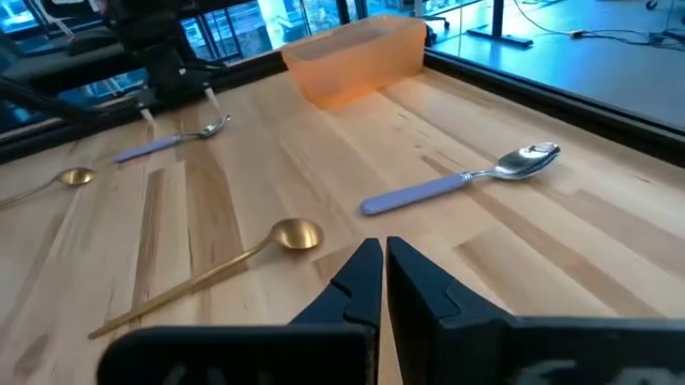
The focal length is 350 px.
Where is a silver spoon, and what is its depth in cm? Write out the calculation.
Location: (524, 162)
Edges: (366, 214), (559, 151)
Size in pixels = sqrt((559 - 366)**2 + (214 - 151)**2) = 203 px
True size ~ 16.2 cm
Depth = focal length * true size / size in pixels = 350 * 16.2 / 203 = 27.9 cm
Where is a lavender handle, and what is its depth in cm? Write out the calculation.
Location: (386, 202)
Edges: (360, 210), (471, 177)
Size in pixels = sqrt((471 - 360)**2 + (210 - 177)**2) = 116 px
True size ~ 9.5 cm
Depth = focal length * true size / size in pixels = 350 * 9.5 / 116 = 28.7 cm
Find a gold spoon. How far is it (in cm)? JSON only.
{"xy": [295, 233], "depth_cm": 26.9}
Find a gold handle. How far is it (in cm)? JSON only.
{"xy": [179, 290], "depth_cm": 25.8}
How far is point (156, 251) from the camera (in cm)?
30.1
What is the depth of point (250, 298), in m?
0.241
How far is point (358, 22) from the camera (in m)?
0.558
